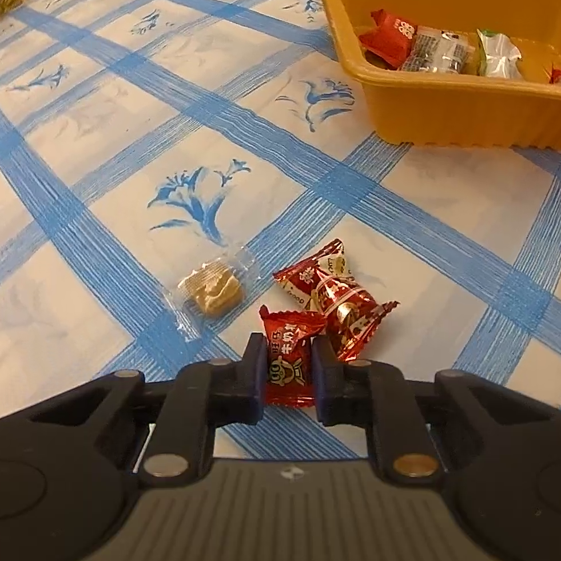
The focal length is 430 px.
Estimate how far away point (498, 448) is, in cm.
5.9
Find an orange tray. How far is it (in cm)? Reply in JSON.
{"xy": [558, 28], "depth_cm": 32.5}
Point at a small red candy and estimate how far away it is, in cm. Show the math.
Position in the image: (288, 330)
Edges: (280, 404), (293, 310)
Apparent size = √((293 − 280)² + (404 − 310)²) = 95 px
Physical size ≈ 3.5 cm
Depth = focal length × physical size ÷ apparent size = 430 × 3.5 ÷ 95 = 15.8 cm
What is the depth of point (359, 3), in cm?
32.7
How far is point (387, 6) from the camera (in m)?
0.33
